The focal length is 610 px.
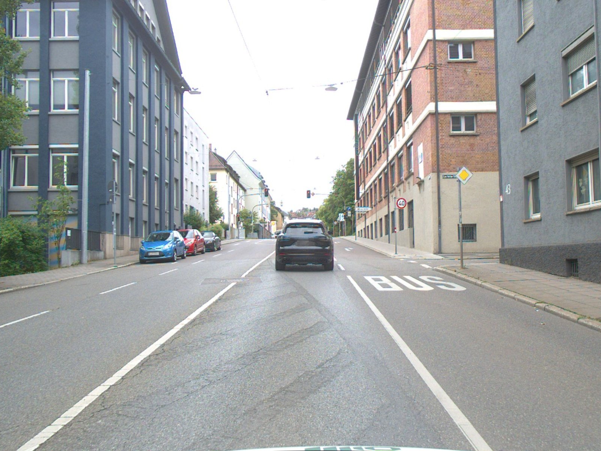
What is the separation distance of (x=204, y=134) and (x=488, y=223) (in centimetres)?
5264

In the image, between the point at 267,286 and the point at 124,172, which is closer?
the point at 267,286

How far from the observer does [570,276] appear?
14892 millimetres

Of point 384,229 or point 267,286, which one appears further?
point 384,229

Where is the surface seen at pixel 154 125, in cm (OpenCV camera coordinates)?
(-991, -644, 4140)

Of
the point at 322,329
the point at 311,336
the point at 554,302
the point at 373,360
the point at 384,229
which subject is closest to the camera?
the point at 373,360

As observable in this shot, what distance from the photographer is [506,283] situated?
46.3ft

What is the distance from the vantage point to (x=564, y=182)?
1532 centimetres

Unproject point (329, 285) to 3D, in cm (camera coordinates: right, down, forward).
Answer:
(74, 144, 1532)

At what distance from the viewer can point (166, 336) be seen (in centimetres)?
857

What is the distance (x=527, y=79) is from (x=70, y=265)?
786 inches

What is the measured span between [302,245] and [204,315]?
9216 millimetres

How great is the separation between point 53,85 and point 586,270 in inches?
1097

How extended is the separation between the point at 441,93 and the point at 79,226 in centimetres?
1994

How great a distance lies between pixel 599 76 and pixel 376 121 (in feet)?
142

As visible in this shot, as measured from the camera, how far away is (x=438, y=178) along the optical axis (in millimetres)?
31385

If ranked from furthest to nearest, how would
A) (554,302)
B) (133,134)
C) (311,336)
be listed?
(133,134) > (554,302) > (311,336)

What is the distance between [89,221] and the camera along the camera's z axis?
103 feet

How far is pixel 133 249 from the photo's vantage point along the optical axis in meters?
35.8

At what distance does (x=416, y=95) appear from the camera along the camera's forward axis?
117 ft

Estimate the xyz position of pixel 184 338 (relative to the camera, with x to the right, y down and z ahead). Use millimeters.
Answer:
(-1588, 1480, 8425)

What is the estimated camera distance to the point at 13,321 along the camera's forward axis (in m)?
11.1
